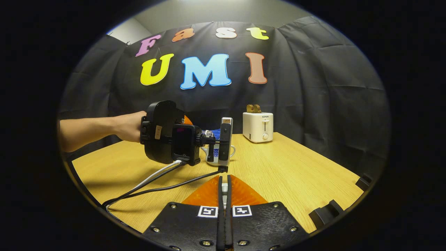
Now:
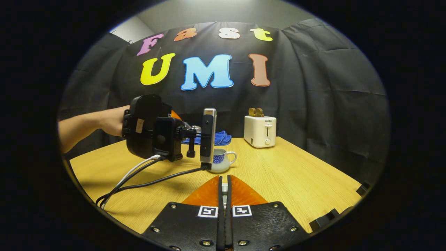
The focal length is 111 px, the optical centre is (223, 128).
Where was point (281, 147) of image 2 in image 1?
[278, 142]
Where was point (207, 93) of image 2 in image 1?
[206, 91]
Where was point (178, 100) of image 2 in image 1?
[178, 99]
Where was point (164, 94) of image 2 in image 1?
[164, 93]
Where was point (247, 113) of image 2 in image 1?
[245, 110]
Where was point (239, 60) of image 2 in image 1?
[236, 59]
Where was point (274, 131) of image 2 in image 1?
[271, 127]
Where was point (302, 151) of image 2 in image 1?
[300, 145]
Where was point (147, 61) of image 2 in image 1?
[146, 61]
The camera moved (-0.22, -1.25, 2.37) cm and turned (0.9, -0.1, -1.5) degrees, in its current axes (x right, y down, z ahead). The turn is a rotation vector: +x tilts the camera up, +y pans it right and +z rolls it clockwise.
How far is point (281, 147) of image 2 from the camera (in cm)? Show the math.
In image 1: (278, 142)
Lens distortion: too large to triangulate
Depth ~ 48.8 cm
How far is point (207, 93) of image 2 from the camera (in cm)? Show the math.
In image 1: (206, 91)
Lens distortion: too large to triangulate
Depth ~ 67.5 cm
